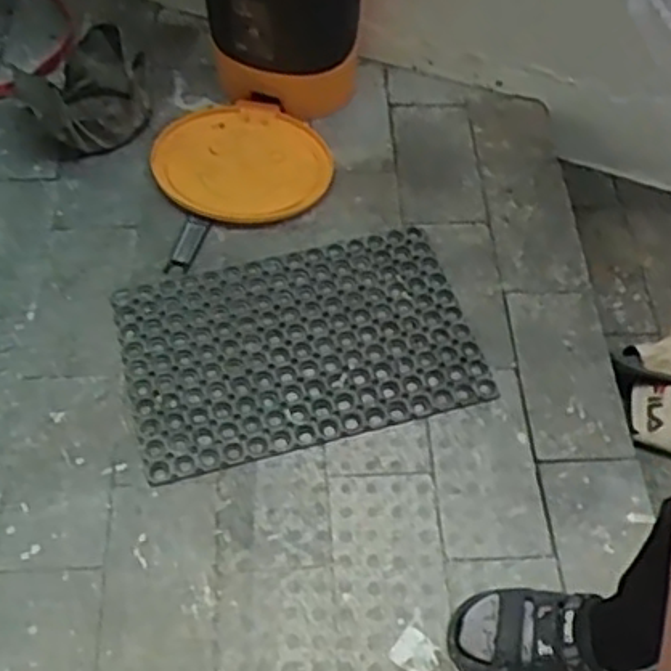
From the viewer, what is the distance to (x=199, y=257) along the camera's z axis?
1523 mm

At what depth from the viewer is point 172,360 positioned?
1412 millimetres

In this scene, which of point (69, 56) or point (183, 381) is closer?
point (183, 381)

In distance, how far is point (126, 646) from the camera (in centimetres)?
117.2

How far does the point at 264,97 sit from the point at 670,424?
3.137 feet

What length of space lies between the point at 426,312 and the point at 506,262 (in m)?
0.188

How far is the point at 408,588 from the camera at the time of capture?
121.6 centimetres

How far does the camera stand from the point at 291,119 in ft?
5.594

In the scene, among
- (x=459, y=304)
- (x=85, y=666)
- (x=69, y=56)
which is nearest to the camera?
(x=85, y=666)

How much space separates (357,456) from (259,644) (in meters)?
0.305

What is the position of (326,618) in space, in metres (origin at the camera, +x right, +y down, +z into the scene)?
(-0.012, 0.377, 1.189)

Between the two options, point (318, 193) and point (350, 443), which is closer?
point (350, 443)

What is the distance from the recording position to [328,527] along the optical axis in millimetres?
1261

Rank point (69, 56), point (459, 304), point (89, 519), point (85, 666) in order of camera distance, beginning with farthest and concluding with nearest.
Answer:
point (69, 56) → point (459, 304) → point (89, 519) → point (85, 666)

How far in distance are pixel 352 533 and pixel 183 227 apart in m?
0.618

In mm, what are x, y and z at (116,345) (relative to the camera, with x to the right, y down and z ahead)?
(-351, 17, 1429)

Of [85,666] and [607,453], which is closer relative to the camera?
[85,666]

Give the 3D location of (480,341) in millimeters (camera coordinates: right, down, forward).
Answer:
(235, 9, 1447)

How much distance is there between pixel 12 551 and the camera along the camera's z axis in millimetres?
1244

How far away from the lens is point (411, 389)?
4.534ft

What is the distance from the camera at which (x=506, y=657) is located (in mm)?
1132

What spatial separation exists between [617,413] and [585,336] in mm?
145

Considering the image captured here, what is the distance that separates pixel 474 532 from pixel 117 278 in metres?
0.737
